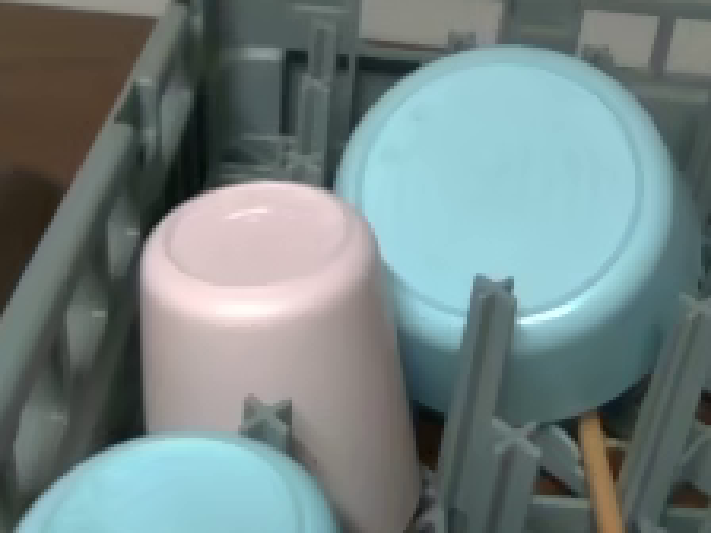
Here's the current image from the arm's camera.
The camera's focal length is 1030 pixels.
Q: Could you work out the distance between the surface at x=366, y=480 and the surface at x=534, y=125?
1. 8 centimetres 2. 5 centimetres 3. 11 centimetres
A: 3
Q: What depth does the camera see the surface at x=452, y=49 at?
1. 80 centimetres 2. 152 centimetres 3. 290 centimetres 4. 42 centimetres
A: 4
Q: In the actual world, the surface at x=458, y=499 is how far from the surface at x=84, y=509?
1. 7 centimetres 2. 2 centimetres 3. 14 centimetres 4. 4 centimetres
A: 3
